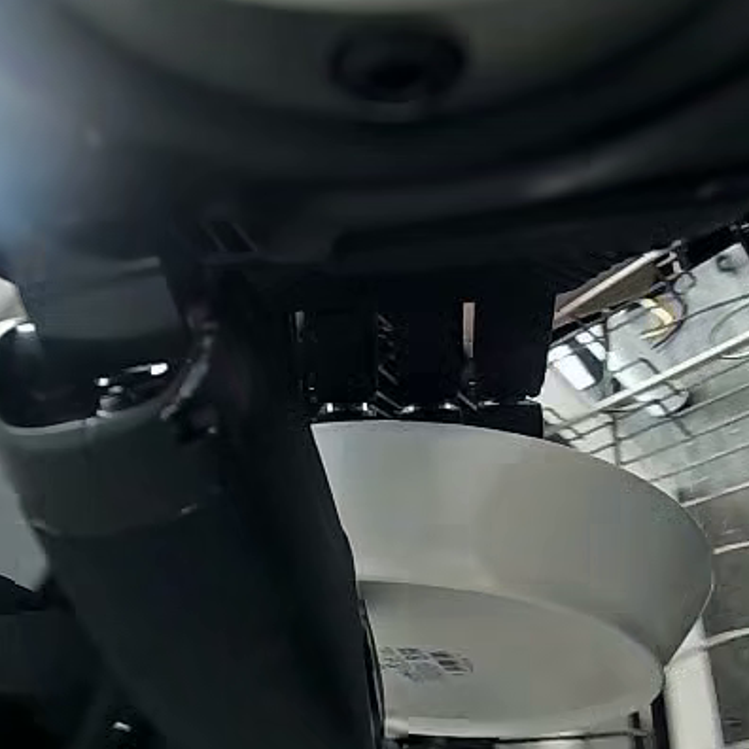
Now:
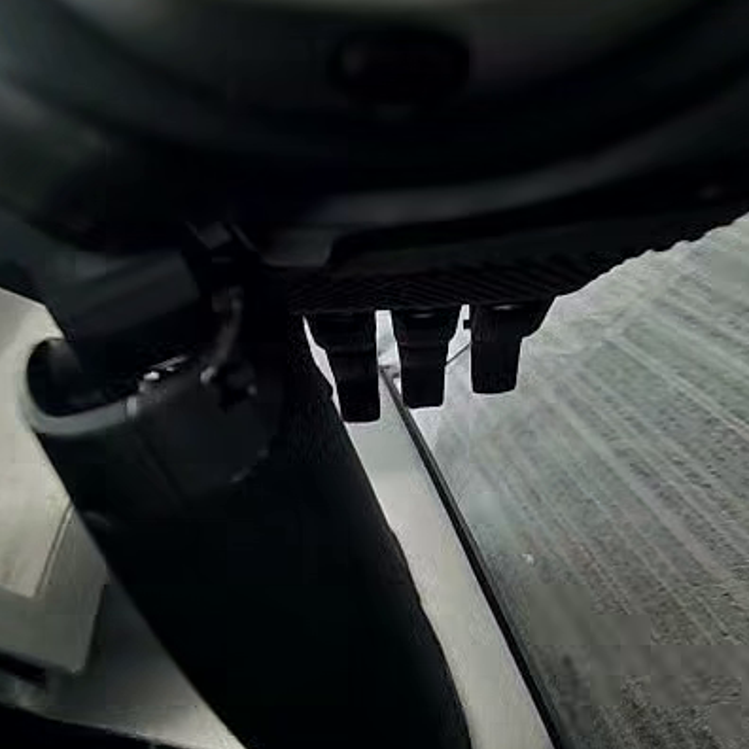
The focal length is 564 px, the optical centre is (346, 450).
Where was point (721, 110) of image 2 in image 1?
on the gripper
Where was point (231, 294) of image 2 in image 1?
on the gripper
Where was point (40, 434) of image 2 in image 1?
on the gripper
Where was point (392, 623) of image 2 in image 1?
on the gripper
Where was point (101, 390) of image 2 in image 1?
on the gripper
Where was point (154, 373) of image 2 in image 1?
on the gripper
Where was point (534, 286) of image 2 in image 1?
on the gripper
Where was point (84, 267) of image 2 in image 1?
on the gripper
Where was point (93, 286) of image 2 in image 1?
on the gripper
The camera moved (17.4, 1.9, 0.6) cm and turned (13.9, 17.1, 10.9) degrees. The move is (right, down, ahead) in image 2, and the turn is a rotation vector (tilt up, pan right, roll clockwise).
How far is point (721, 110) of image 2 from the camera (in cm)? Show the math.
In image 1: it moves with the camera, so can't triangulate
Depth ≈ 3.8 cm
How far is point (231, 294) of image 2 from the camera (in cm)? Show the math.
In image 1: it moves with the camera, so can't triangulate
Depth ≈ 5.6 cm
